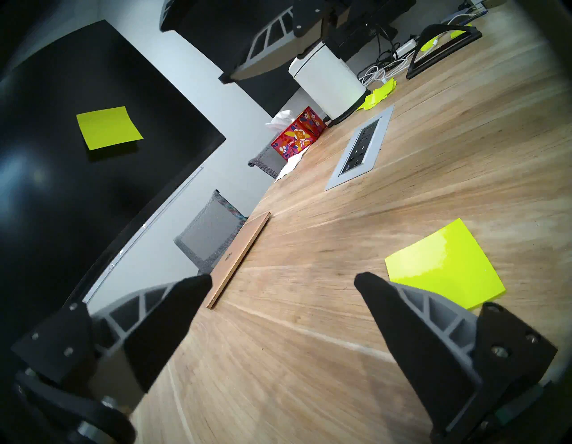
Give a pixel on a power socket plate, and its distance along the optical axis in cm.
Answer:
[361, 149], 44.7 cm

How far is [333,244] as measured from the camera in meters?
0.300

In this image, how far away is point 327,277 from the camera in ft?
0.865

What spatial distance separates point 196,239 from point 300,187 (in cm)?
97.5

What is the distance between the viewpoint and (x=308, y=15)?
0.125m

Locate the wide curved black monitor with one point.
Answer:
(61,186)

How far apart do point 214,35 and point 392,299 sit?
1609 mm

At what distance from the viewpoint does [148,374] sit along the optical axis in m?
0.060

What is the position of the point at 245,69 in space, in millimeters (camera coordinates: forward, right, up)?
(145, -28, 108)

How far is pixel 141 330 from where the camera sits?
0.204 feet

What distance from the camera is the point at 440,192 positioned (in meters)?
0.210

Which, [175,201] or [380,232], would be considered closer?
[380,232]

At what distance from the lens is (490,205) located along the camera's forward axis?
155 millimetres

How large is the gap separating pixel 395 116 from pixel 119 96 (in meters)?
0.514

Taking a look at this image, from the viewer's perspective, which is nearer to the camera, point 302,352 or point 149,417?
point 302,352

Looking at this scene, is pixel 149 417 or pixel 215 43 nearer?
pixel 149 417

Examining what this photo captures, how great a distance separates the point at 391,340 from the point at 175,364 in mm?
543

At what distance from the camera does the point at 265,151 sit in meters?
1.110

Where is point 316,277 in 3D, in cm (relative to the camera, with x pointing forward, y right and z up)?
(28.0, 4.2, -7.4)
